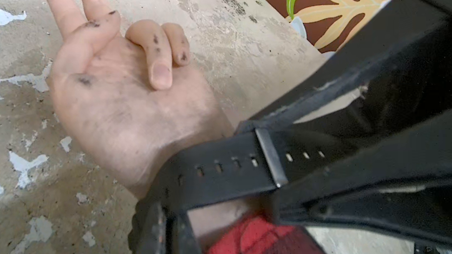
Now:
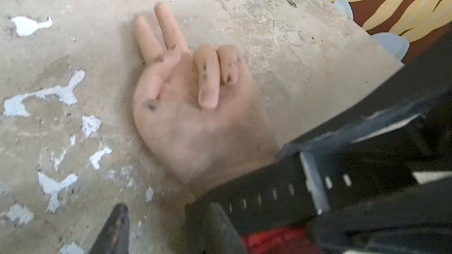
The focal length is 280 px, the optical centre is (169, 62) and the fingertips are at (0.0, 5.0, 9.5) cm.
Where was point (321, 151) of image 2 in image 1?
[276, 127]
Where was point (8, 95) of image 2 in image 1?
out of view
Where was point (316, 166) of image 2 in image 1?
[272, 143]
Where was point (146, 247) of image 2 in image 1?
[112, 222]
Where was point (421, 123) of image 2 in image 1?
[360, 102]
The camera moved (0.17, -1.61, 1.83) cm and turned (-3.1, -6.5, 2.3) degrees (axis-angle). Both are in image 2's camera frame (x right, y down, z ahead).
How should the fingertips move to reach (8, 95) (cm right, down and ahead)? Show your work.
In image 1: out of view, so can't triangulate
Depth by eye ≈ 18.7 cm
Right of the camera = (x - centre x) * depth / focal length = (8 - 169) * 18.7 / 280 = -10.8 cm
Down from the camera = (y - centre y) * depth / focal length = (95 - 62) * 18.7 / 280 = 2.2 cm
Offset = (right, down, depth) - fingertips = (-10.8, 2.2, 18.7) - (0.0, 5.0, 9.5) = (-10.8, -2.8, 9.2) cm
If I closed now, would that point be between the fingertips? no
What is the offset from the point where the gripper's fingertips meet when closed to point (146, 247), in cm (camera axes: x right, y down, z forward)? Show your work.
In image 1: (112, 222)
Lens distortion: small
Without the rotation = (112, 222) rotated by (3.1, 6.5, -2.3) degrees = (151, 202)
Shift in y = 202 - 247 = -45 px
Pixels from centre = 202 - 62 = 140 px
Depth = (focal length * move down - pixels from centre * move ahead) / shift = (280 * (-1.61) - 140 * 1.83) / (-45) = (-450.8 - 256.2) / (-45) = -707 / (-45) = 15.7 cm
Right of the camera ≈ -1.3 cm
Down from the camera ≈ 9.7 cm
Offset = (right, down, depth) - fingertips = (-1.3, 9.7, 15.7) - (0.0, 5.0, 9.5) = (-1.3, 4.7, 6.2) cm
If I closed now, would that point be between the fingertips? no
